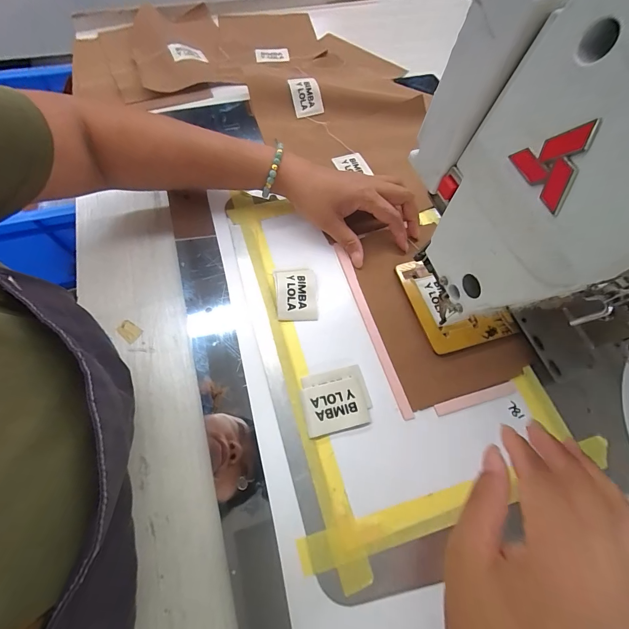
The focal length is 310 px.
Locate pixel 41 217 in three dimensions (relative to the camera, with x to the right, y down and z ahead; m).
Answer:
(-0.388, -0.139, 0.415)

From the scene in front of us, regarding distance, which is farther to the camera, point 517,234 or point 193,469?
point 193,469

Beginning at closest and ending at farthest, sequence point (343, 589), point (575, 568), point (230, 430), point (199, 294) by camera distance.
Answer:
1. point (575, 568)
2. point (343, 589)
3. point (199, 294)
4. point (230, 430)

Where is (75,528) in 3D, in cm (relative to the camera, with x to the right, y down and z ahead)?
(-13.5, 11.9, 17.7)

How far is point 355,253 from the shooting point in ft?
1.146

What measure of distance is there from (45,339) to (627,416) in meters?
0.485

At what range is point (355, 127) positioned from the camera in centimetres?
45.2

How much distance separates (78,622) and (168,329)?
0.715ft

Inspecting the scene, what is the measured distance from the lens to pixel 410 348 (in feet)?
1.060

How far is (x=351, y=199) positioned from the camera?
324 millimetres

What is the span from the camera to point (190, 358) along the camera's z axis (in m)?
0.315

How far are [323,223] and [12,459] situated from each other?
30.9 cm

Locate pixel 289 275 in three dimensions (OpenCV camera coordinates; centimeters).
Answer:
(-2.8, -4.3, 33.1)

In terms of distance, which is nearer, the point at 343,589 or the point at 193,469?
the point at 343,589

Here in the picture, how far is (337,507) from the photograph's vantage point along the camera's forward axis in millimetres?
264

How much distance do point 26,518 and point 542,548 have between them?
0.259m

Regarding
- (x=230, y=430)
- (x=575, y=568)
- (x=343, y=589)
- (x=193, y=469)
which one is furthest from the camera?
(x=230, y=430)

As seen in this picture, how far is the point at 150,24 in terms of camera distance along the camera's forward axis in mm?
514

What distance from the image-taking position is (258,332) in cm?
31.9

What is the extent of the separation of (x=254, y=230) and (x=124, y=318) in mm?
171

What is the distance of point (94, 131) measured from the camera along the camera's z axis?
0.922 ft
